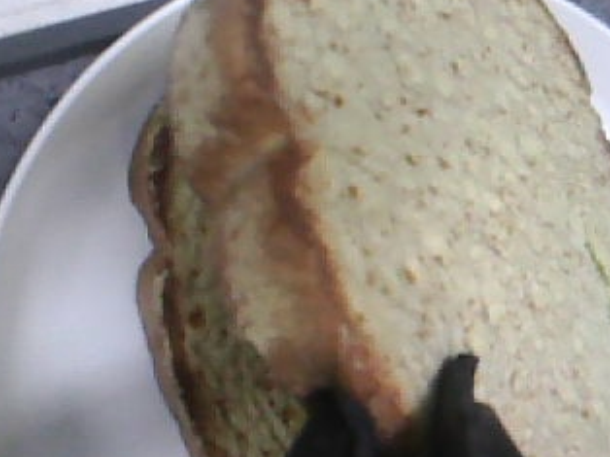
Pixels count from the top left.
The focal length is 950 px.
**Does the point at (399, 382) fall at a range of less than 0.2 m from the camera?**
yes

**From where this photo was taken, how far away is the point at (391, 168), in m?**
Close to 0.129 m.

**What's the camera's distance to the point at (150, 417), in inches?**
It's about 7.4 in away.

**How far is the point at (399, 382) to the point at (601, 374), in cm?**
It comes to 5.2 cm.

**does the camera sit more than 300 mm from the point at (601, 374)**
no

